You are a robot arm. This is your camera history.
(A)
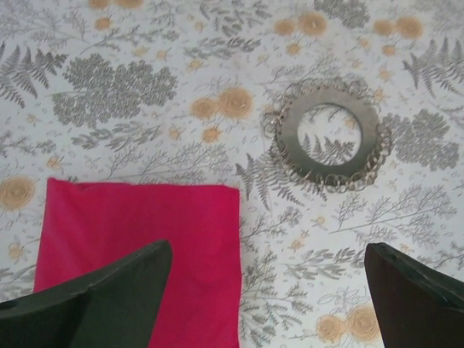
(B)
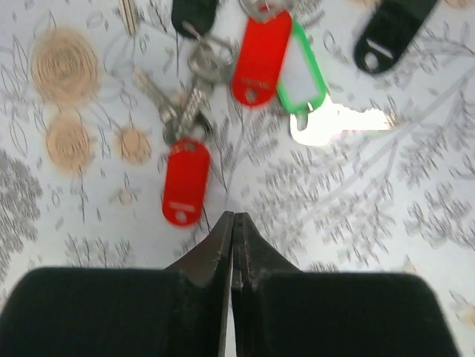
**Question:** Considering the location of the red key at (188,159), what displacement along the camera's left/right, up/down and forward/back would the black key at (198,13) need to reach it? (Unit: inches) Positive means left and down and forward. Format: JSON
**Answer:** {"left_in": 0.3, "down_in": 2.7, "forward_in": 0.5}

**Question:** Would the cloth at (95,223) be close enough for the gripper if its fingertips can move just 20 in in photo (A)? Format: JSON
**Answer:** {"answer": true}

